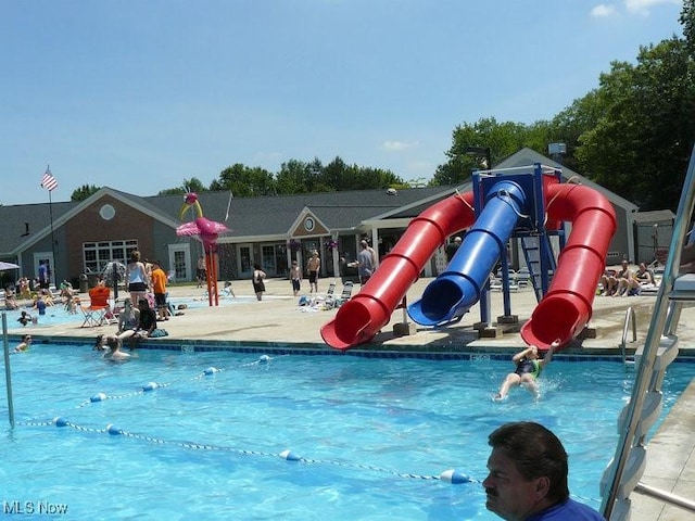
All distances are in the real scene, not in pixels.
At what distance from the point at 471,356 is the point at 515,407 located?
110 inches

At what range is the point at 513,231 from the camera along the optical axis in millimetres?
12641

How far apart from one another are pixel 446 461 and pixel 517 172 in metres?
7.19

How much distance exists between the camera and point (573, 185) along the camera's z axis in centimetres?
1284

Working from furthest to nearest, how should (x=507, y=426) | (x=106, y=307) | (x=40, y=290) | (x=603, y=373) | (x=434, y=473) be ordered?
1. (x=40, y=290)
2. (x=106, y=307)
3. (x=603, y=373)
4. (x=434, y=473)
5. (x=507, y=426)

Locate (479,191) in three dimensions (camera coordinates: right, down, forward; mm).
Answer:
(2293, -1198, 13031)

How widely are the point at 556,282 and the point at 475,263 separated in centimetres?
127

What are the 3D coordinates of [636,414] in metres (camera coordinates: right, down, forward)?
(1.05, 0.56, 2.71)

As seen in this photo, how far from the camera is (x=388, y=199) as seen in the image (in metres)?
45.7

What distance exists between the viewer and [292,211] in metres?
44.9

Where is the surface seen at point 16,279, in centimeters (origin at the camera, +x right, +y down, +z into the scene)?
(-1873, 108, 4247)

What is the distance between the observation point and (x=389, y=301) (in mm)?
11828

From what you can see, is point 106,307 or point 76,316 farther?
point 76,316

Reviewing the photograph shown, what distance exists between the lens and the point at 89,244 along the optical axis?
42719mm

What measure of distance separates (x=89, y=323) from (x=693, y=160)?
698 inches

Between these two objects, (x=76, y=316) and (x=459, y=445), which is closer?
(x=459, y=445)

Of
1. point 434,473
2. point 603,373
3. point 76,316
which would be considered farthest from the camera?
point 76,316

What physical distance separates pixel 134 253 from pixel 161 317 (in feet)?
8.01

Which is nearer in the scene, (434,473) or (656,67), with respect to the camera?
(434,473)

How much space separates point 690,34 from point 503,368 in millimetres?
36119

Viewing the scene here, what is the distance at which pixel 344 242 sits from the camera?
3941 centimetres

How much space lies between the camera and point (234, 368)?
1249 cm

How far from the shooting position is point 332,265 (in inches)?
1539
